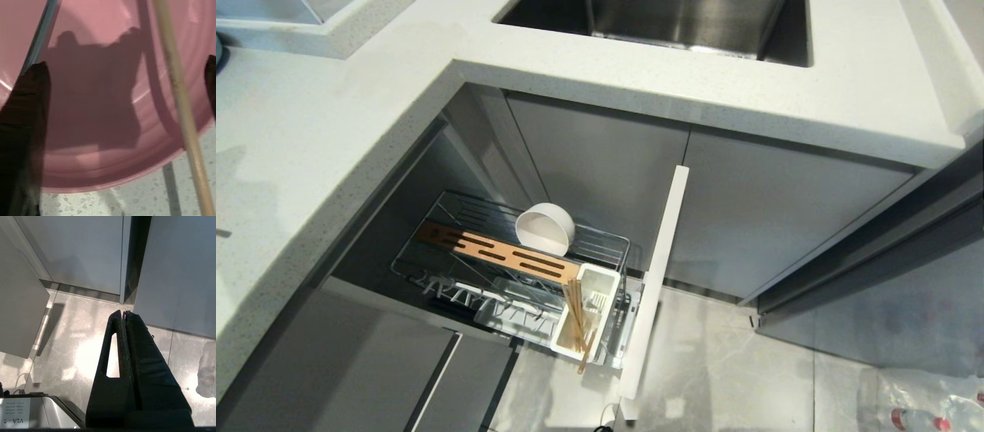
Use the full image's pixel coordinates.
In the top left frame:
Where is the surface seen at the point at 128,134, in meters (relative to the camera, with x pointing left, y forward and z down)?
(-0.013, 0.198, 0.017)

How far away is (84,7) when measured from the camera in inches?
7.44

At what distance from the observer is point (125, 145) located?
0.641 feet

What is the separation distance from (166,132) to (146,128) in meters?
0.01

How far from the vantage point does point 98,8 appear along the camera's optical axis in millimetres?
190

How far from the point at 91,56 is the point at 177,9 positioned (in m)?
0.06

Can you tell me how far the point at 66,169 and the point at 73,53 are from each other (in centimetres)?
7.2

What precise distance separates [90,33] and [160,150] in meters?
0.08

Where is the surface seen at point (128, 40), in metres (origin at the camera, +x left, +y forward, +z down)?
(-0.013, 0.195, -0.043)

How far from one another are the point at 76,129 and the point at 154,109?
51mm

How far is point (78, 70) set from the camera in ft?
0.65

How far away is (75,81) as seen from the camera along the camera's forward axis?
0.648 feet

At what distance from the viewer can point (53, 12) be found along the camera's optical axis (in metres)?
0.19

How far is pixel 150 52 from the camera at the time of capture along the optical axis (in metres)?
0.20

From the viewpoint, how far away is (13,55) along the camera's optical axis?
186mm

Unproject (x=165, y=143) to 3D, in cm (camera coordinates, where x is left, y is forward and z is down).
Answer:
(-3.4, 18.8, 2.1)

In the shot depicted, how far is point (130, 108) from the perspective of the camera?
0.20 m
